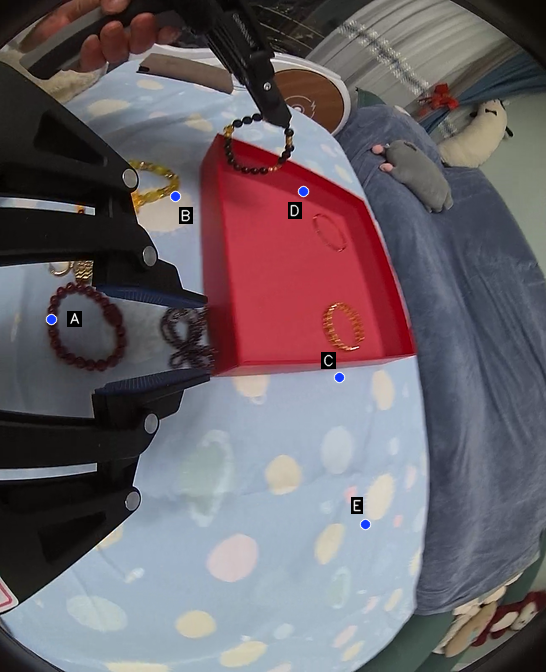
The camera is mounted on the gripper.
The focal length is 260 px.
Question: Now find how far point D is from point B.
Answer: They're about 180 millimetres apart.

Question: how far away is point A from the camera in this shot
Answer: Maybe 133 millimetres.

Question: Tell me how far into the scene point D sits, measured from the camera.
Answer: Roughly 312 millimetres.

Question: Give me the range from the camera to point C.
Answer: Estimated at 264 millimetres.

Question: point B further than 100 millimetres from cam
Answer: Yes.

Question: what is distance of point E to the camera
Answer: Somewhere near 224 millimetres.

